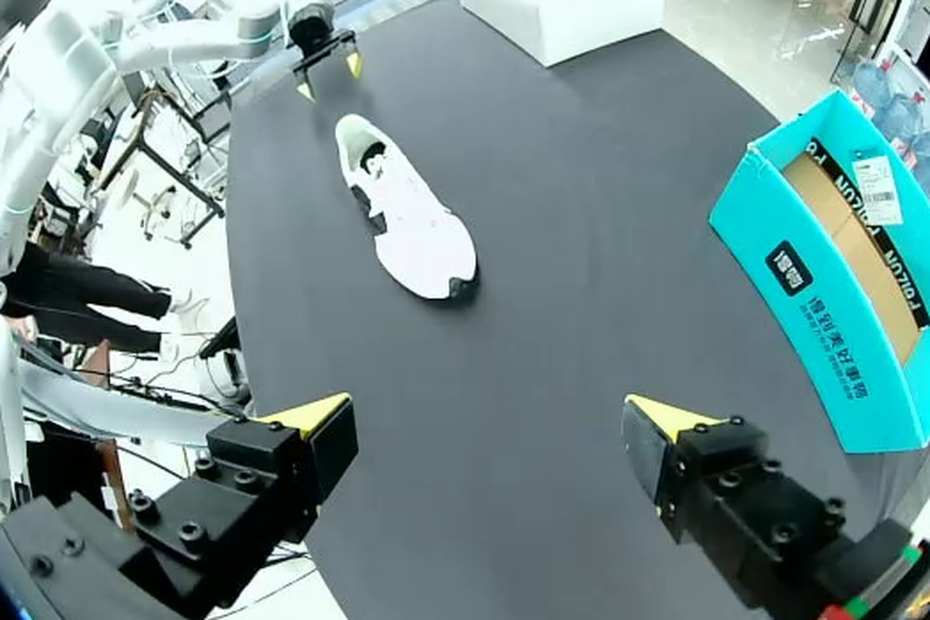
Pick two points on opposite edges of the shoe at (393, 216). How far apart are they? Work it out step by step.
True size: about 9.0 cm
Opposite edges: (375, 232), (428, 187)
Apparent size = sqrt((428 - 375)^2 + (232 - 187)^2) = 70 px
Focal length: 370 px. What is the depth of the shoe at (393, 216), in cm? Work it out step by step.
Distance = focal length * true size / apparent size = 370 * 9.0 / 70 = 47.6 cm
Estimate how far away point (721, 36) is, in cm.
171.7
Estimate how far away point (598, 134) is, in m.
0.524
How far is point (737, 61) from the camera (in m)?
1.612
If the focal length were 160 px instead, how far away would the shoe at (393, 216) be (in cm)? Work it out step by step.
Distance = focal length * true size / apparent size = 160 * 9.0 / 70 = 20.6 cm
